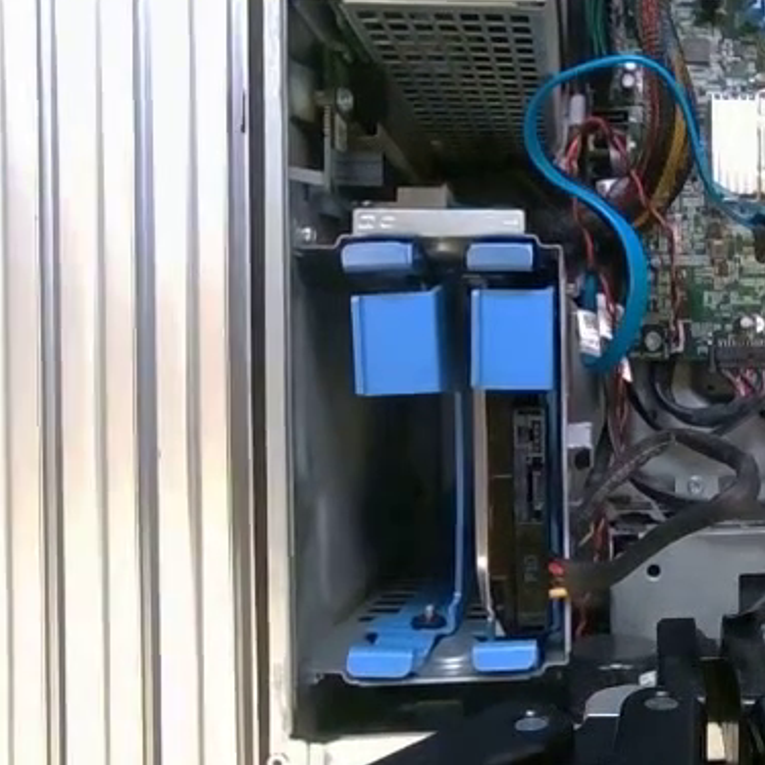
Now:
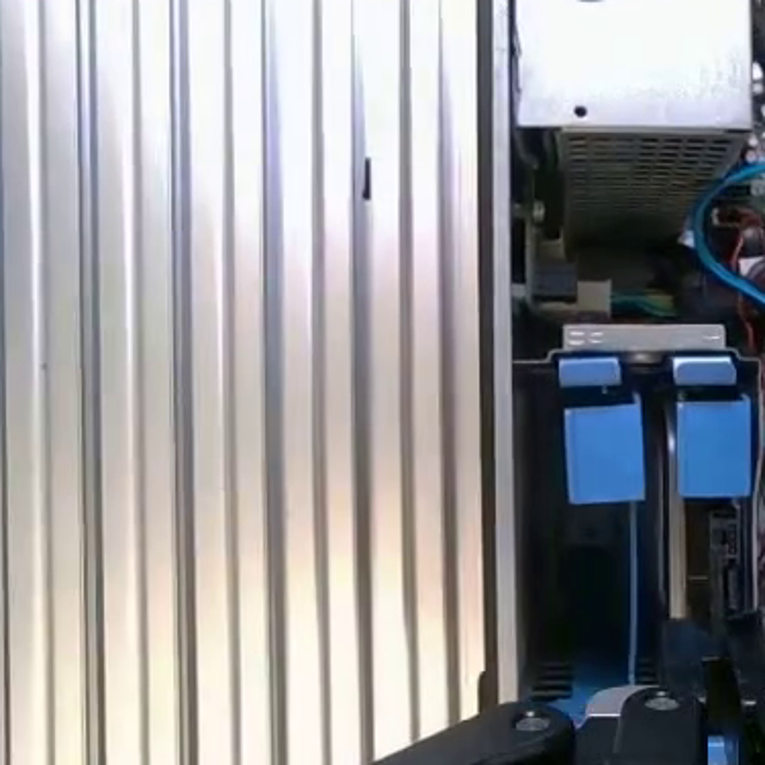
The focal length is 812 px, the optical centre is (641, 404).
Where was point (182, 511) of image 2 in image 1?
[47, 445]
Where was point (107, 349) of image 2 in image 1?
out of view
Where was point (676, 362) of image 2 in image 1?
[472, 247]
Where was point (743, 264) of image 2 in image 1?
[606, 184]
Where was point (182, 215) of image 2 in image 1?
[46, 142]
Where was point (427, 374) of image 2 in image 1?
hidden
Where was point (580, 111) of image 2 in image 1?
out of view
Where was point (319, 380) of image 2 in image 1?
[189, 312]
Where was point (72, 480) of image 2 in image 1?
out of view
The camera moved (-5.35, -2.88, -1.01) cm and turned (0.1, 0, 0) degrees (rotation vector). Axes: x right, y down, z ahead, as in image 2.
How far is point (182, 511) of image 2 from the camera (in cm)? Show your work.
Same point in image 1: (47, 445)
Lens distortion: too large to triangulate
Depth by eye ≈ 35.3 cm
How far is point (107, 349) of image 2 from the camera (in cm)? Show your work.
Same point in image 1: out of view, so can't triangulate
Depth by eye ≈ 34.9 cm
